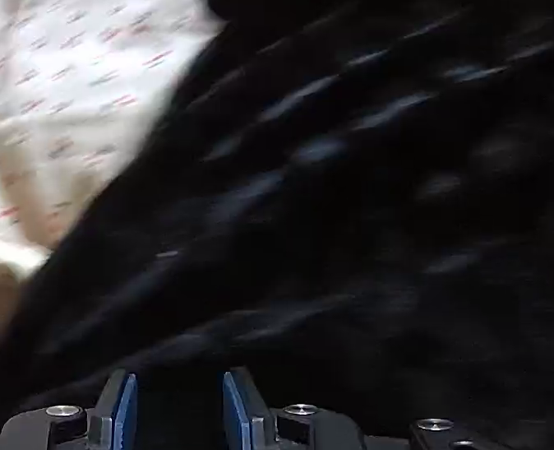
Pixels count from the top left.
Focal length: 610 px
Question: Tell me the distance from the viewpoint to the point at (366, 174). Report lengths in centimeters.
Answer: Approx. 25.2 centimeters

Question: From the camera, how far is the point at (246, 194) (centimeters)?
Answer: Approx. 27.1 centimeters

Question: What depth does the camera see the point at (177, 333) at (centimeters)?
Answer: Approx. 24.2 centimeters

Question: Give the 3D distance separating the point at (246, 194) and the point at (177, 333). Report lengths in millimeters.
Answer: Approx. 69 millimeters

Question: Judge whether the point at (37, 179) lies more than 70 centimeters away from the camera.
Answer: No

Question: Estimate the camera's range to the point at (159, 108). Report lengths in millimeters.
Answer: Approx. 324 millimeters

